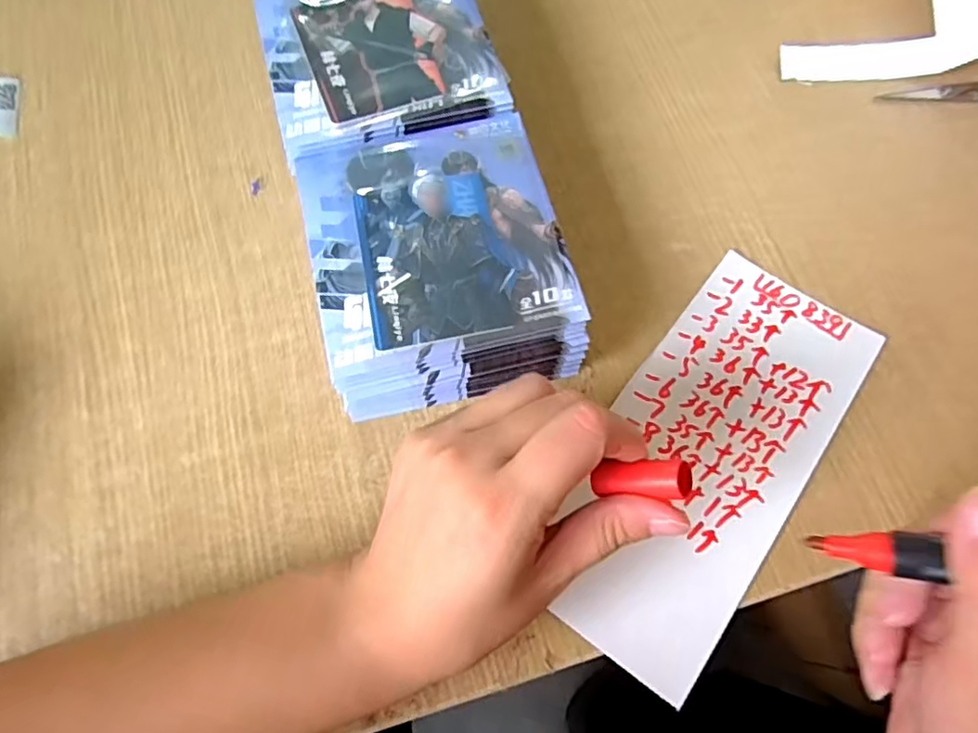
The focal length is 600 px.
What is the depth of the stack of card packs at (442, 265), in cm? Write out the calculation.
Edges: (417, 132), (470, 398)
True span ≈ 15.1 cm
Apparent span = √((470 - 417)² + (398 - 132)²) = 271 px
Distance from the camera = focal length · true span / apparent span = 600 · 15.1 / 271 = 33.4 cm
